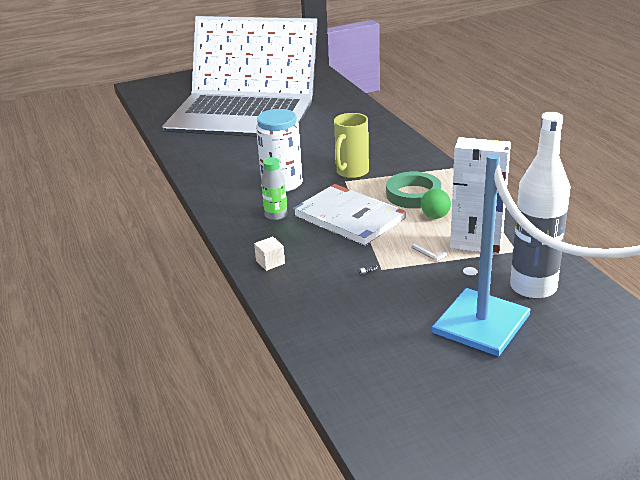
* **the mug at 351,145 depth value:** 1.7 metres
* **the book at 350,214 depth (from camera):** 1.5 metres
